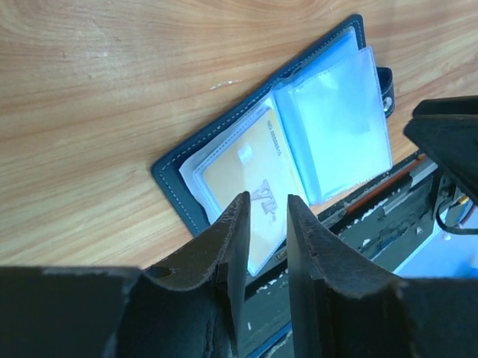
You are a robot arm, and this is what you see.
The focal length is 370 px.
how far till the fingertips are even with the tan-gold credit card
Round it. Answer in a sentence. Moving straight along its axis, the tool tip reaches the level of the tan-gold credit card after 0.04 m.
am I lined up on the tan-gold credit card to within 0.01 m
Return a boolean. false
